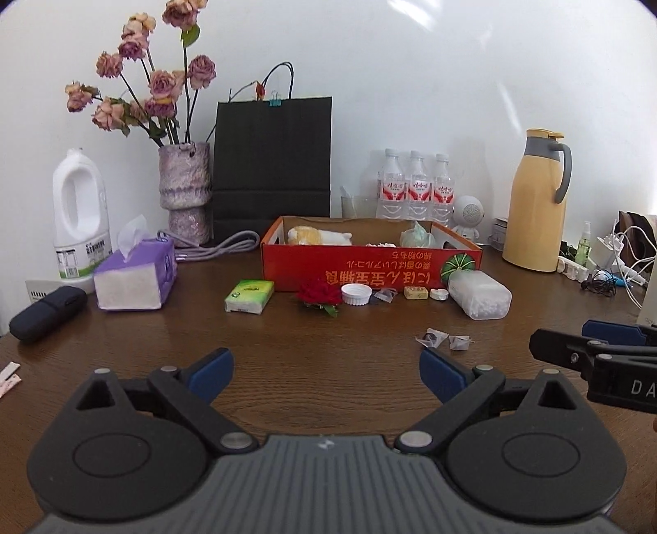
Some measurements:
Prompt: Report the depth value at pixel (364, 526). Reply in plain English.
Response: Pixel (364, 526) has a depth from the camera of 3.6 cm.

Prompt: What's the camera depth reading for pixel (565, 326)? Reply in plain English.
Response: The camera's distance to pixel (565, 326) comes out to 33.5 cm.

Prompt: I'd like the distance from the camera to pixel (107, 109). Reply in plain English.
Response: The depth of pixel (107, 109) is 41.9 cm.

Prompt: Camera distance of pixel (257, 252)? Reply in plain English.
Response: From where the picture was taken, pixel (257, 252) is about 61.0 cm away.

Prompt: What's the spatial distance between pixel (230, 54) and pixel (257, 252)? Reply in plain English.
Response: Straight-line distance, pixel (230, 54) to pixel (257, 252): 50.9 cm.

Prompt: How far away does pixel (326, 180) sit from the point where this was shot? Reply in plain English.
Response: Looking through the camera, pixel (326, 180) is about 59.9 cm away.

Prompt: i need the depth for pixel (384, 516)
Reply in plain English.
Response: The estimated depth of pixel (384, 516) from the camera is 3.8 cm.

